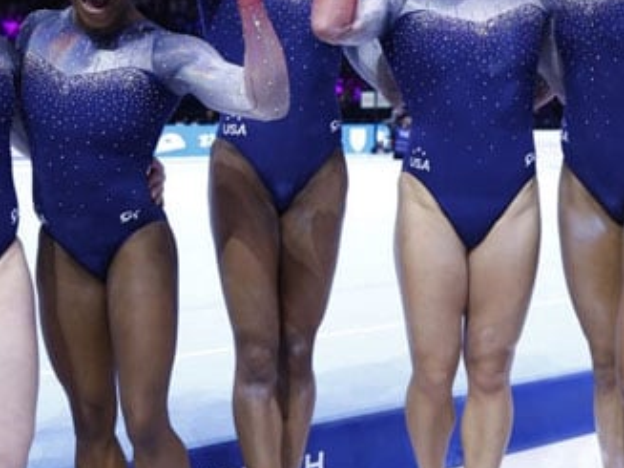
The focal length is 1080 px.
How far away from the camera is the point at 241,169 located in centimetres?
315

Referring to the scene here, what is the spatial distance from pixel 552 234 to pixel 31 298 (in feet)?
22.8

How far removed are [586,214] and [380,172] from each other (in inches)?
482

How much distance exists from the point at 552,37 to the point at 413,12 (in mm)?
412

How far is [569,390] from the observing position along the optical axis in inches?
170

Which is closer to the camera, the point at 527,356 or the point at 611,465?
the point at 611,465

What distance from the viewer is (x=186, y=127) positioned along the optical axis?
62.7 ft

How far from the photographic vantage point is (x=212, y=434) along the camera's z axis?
3.55 metres

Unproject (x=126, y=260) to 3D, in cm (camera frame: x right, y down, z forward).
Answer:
(-46, 7, 269)

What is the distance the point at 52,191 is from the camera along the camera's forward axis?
270 centimetres

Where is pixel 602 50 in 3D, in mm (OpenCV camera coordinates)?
(793, -501, 2923)

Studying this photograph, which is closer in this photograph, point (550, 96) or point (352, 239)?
point (550, 96)

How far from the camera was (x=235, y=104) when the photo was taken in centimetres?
262

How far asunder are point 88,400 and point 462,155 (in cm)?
122

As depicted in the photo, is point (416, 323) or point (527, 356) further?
point (527, 356)

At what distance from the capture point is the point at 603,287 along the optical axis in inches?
119

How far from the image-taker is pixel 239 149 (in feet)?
10.3

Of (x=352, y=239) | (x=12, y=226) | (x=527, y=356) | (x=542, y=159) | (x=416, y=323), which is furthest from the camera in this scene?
(x=542, y=159)

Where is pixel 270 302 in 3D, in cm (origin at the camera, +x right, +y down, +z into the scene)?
(-12, 20, 314)

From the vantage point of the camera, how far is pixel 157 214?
2.78m

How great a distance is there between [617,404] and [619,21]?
1.09 m

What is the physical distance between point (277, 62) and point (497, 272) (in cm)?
92

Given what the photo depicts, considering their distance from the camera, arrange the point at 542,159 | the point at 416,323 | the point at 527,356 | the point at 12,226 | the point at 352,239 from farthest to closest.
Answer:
the point at 542,159, the point at 352,239, the point at 527,356, the point at 416,323, the point at 12,226
